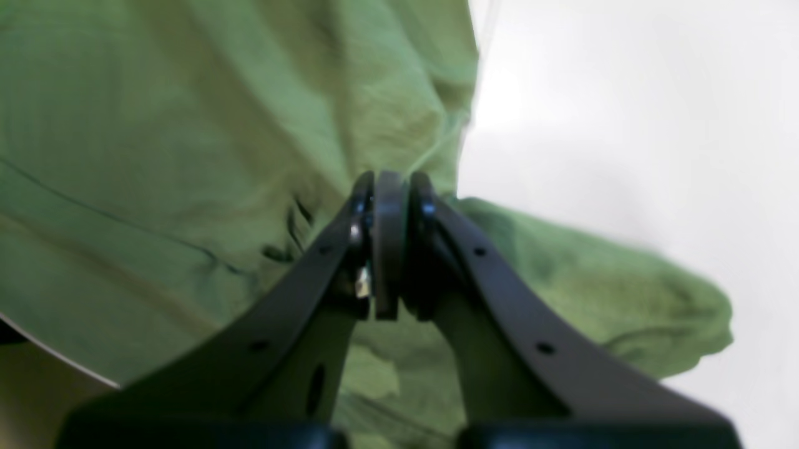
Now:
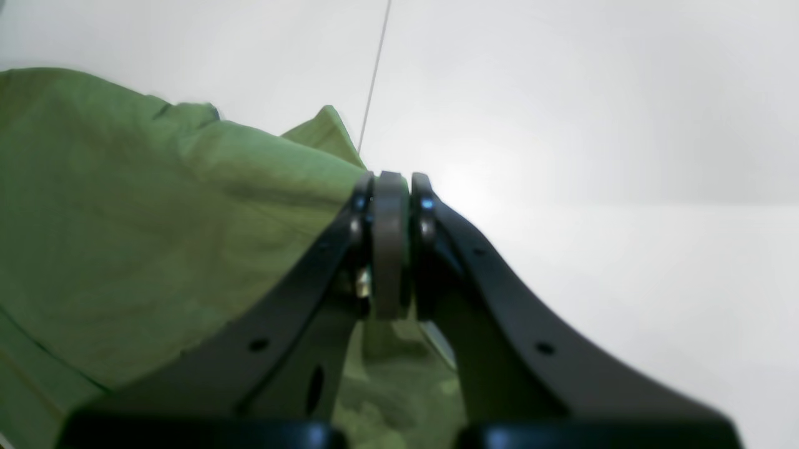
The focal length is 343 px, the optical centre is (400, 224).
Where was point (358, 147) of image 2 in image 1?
out of view
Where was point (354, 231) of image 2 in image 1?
on the gripper
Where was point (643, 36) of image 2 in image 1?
out of view
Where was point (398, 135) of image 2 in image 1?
out of view
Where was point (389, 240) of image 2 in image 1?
moved
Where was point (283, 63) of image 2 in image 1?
out of view
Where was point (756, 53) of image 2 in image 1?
out of view
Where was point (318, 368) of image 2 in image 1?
on the gripper
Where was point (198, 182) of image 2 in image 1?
out of view
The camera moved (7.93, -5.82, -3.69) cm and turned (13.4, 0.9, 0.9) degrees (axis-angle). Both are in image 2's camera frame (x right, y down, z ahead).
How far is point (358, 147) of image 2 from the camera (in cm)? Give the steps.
In image 1: out of view, so can't triangulate
Depth by eye: about 22.7 cm
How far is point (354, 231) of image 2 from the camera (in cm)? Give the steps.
In image 1: it moves with the camera, so can't triangulate
Depth by eye: about 9.0 cm
